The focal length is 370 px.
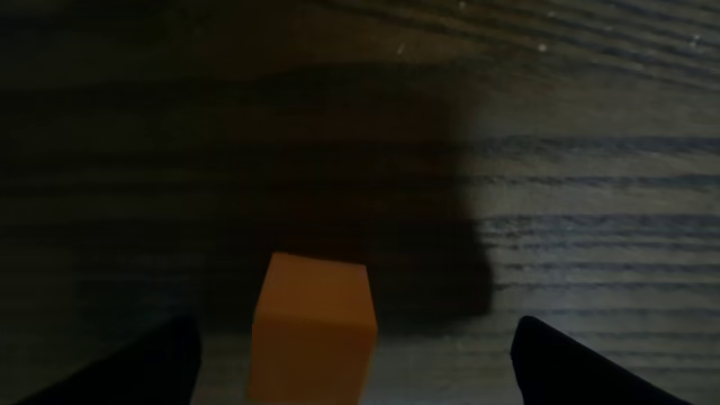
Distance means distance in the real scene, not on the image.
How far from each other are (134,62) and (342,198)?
0.056m

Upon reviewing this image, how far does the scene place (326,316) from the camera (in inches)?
3.11

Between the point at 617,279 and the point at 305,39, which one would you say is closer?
the point at 305,39

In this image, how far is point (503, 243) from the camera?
0.101 meters

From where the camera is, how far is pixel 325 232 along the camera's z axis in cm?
9.6

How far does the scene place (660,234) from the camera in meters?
0.103

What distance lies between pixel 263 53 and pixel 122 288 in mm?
73

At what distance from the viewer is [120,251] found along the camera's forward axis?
9.4cm

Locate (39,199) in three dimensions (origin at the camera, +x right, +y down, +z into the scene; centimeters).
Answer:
(-7.7, -0.1, 8.9)

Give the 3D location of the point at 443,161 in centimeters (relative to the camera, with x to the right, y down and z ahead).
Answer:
(2.3, -1.1, 9.2)

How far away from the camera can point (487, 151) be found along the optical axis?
0.092 m

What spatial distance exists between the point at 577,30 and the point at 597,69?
0.011 meters

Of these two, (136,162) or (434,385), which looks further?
(434,385)

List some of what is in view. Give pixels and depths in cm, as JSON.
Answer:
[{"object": "orange cube", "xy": [312, 326], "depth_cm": 7.8}]

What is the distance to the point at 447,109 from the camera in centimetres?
8.8

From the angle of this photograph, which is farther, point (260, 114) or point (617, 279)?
point (617, 279)

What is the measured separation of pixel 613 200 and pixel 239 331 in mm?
110

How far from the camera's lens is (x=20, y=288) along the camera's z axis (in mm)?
96
